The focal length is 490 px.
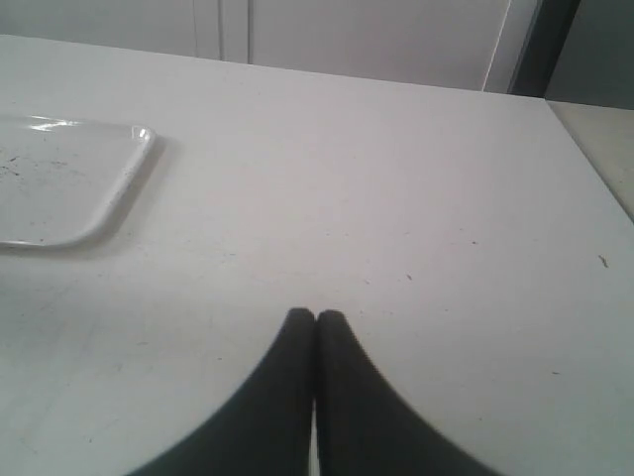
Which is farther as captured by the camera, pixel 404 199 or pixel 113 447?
pixel 404 199

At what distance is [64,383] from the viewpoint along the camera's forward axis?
10.73 inches

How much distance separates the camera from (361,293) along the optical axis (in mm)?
349

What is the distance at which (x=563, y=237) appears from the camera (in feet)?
1.402

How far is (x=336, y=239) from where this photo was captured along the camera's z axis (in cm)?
39.5

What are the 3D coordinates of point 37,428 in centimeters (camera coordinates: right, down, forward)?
(-14.2, 10.7, 25.0)

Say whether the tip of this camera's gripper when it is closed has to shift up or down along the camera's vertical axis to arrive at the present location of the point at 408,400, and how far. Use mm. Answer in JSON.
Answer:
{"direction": "down", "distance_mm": 73}

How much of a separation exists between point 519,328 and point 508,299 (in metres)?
0.027

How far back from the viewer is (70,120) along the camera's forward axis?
505 mm

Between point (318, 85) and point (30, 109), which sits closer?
point (30, 109)

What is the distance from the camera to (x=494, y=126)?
60.1 centimetres

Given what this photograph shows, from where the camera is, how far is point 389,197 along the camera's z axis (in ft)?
1.482

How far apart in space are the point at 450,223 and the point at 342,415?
37.2 centimetres

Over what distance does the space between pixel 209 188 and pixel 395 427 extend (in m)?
0.385

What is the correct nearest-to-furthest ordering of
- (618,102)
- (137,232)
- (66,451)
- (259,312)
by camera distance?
(66,451)
(259,312)
(137,232)
(618,102)

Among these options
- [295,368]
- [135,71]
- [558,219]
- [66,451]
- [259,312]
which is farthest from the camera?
[135,71]

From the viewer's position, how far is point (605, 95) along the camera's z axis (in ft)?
3.251

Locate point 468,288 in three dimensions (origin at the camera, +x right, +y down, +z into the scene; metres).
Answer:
(0.113, 0.052, 0.364)

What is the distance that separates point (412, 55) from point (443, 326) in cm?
89.1

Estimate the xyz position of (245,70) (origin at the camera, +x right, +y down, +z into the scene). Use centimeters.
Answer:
(-9.8, -20.3, 67.8)

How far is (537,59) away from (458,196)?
2.358 ft

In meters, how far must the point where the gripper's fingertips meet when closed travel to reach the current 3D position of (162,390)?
0.187

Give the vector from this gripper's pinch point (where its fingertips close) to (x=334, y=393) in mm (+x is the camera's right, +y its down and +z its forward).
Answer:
(4, -3, -38)

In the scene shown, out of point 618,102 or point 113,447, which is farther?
point 618,102

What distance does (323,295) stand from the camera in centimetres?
34.4

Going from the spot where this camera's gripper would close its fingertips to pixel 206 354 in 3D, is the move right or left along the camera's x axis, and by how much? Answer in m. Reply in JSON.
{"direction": "left", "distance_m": 0.065}

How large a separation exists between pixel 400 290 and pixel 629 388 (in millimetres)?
151
